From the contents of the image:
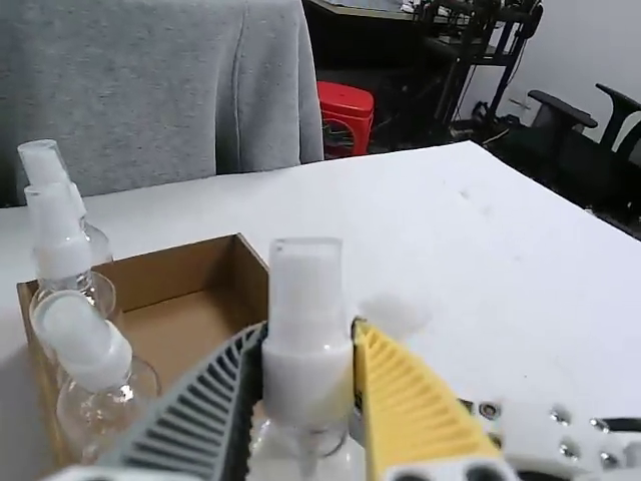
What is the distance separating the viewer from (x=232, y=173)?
53.6cm

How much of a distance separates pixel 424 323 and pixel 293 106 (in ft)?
0.93

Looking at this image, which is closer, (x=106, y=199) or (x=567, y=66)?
(x=106, y=199)

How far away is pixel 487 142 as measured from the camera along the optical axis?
241.5cm

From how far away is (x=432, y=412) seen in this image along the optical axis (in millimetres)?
88

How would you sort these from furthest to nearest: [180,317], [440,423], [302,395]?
[180,317]
[302,395]
[440,423]

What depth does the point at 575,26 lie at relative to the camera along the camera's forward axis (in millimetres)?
2075

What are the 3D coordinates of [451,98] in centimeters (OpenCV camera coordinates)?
(56.8, -62.5, 198.4)

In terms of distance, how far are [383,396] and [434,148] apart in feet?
2.15

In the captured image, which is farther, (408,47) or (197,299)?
(408,47)

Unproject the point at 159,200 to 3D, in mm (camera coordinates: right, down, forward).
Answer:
(-164, -41, 458)

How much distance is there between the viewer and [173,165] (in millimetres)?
471

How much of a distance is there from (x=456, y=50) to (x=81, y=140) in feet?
5.59

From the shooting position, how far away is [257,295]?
1.110ft

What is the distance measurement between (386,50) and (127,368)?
212.7 centimetres

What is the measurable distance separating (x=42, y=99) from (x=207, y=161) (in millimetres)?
163

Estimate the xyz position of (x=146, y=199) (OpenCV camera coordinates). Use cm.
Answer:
(-17.6, -4.2, 45.5)

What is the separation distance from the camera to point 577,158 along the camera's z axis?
64.68 inches

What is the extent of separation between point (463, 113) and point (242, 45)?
2.56 meters

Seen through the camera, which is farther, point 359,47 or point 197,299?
point 359,47

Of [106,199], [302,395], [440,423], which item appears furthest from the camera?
[106,199]

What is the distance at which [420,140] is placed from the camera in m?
2.26

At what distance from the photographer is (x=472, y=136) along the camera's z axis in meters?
2.58
